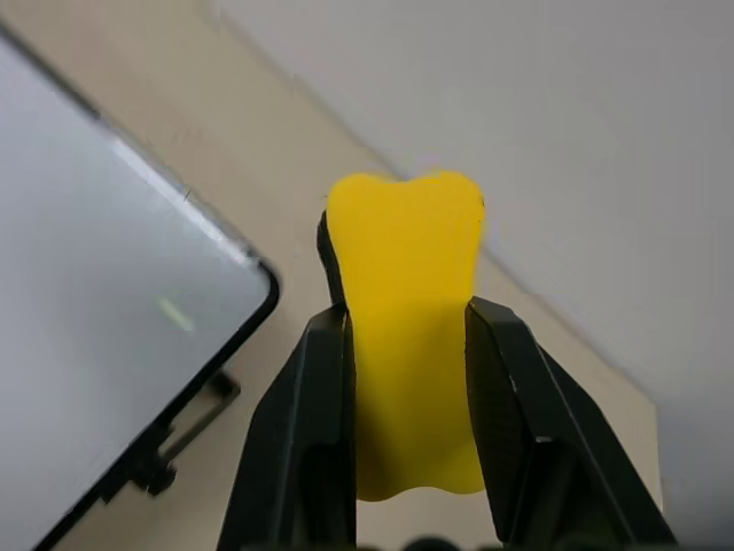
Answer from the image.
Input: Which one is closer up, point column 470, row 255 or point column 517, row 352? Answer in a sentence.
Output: Pretty sure it's point column 517, row 352.
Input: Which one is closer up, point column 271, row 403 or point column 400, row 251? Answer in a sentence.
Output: Pretty sure it's point column 271, row 403.
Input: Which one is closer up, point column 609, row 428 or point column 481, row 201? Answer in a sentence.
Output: Pretty sure it's point column 609, row 428.
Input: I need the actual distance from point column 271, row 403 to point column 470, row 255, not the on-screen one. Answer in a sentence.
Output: It's about 53mm.
